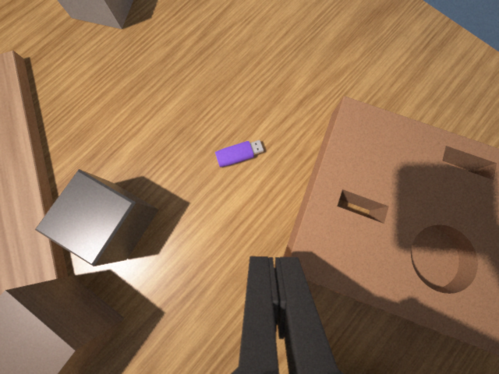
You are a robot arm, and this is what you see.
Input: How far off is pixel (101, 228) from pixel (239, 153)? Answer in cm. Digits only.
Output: 8.4
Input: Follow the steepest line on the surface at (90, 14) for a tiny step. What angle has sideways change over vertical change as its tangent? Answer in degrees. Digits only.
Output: 0
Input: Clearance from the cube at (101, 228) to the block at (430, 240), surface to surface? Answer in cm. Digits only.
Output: 8.1
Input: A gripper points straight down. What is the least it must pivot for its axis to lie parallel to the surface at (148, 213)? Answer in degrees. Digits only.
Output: 0
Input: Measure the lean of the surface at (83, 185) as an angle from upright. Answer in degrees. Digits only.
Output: 90
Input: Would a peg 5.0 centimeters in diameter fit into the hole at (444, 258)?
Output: no
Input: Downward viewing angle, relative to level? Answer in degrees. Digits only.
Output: 79
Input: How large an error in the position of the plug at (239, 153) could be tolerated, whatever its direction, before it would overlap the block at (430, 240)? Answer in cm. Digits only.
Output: 3.3
